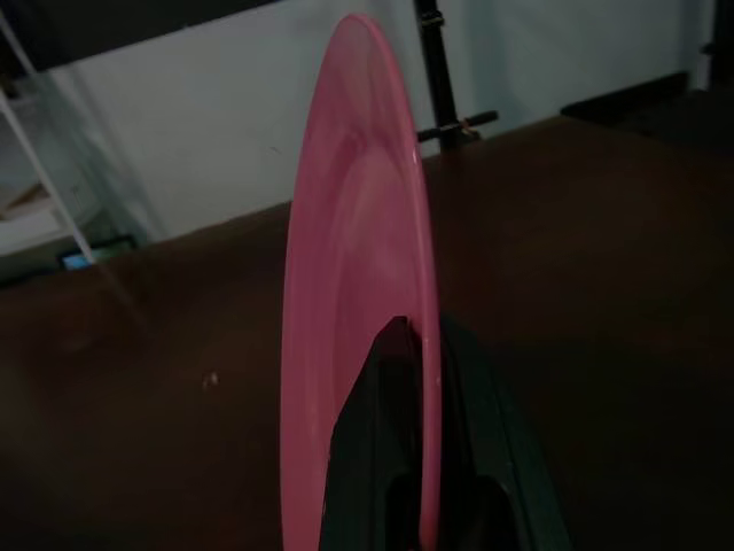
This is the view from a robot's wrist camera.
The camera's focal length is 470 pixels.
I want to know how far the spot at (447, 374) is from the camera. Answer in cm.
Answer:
Approximately 8.0 cm.
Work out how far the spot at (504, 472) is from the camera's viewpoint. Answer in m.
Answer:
That's 0.065 m.
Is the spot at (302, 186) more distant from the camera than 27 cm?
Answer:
nope
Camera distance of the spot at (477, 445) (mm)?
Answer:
Close to 68 mm.
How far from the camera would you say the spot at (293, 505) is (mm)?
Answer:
189 mm or so.
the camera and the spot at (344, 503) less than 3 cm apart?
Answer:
nope
